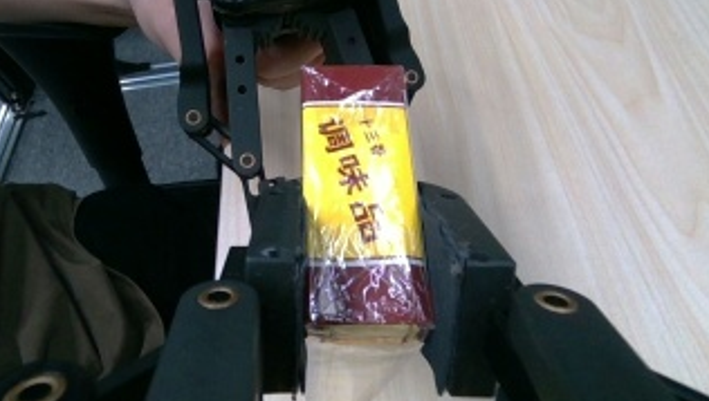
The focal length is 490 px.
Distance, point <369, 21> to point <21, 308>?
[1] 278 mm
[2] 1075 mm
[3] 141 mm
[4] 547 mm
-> [1]
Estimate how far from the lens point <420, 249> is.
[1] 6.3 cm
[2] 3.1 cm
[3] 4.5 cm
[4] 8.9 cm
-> [4]
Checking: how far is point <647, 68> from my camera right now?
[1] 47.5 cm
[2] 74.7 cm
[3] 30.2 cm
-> [3]
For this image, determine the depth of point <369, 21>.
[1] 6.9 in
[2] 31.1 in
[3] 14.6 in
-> [1]
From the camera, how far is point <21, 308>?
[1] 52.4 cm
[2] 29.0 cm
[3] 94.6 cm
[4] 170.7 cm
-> [2]
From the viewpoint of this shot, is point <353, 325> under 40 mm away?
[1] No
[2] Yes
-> [1]
